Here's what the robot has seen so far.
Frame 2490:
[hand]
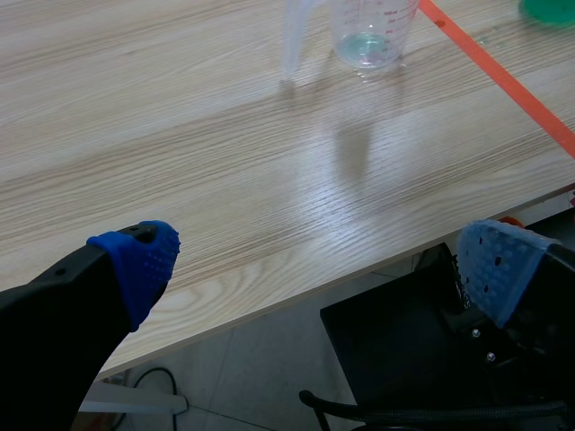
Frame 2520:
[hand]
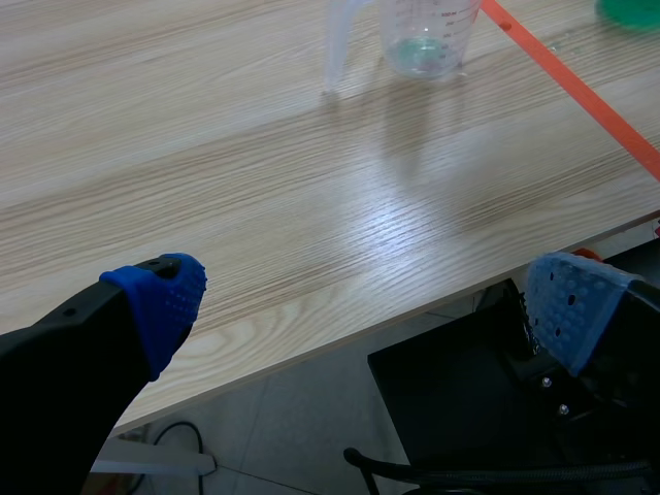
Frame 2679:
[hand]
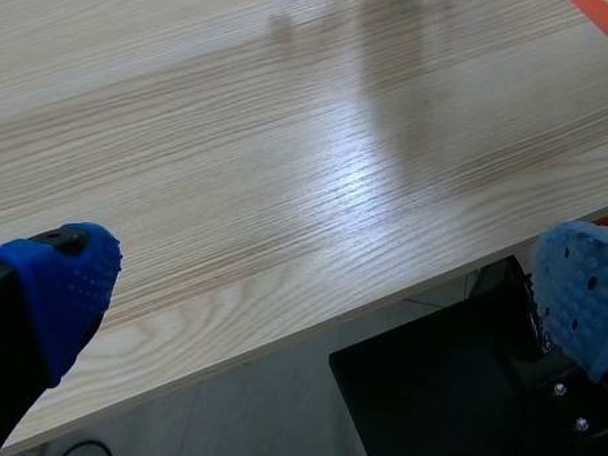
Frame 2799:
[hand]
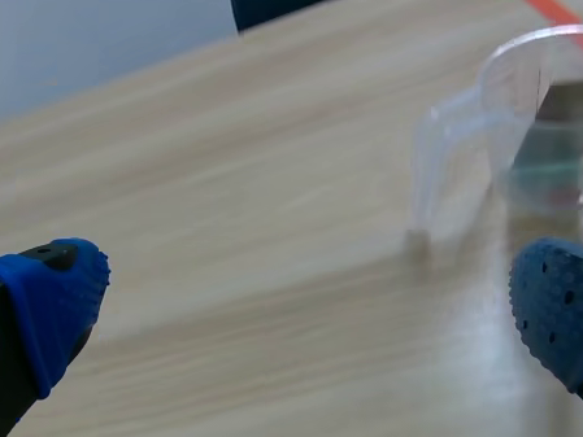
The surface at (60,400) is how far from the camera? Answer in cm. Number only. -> 32.8
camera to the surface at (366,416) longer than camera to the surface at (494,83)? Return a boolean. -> false
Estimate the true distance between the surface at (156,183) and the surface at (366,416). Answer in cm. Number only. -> 28.2
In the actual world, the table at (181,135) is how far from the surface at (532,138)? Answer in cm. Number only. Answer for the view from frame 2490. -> 31.4
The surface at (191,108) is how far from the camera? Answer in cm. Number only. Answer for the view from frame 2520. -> 36.0
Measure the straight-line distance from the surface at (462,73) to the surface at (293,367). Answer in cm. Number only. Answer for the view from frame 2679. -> 67.7
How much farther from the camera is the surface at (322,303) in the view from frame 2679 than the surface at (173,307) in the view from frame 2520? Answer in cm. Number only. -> 16.3
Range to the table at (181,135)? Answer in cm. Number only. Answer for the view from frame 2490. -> 33.3
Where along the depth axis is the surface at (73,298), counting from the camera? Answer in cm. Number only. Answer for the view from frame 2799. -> 9.5
